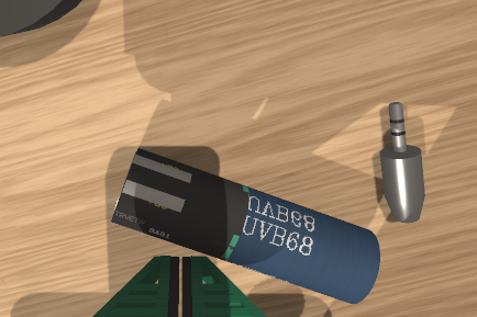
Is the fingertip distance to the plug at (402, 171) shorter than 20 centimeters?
yes
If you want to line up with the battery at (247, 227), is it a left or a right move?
Right.
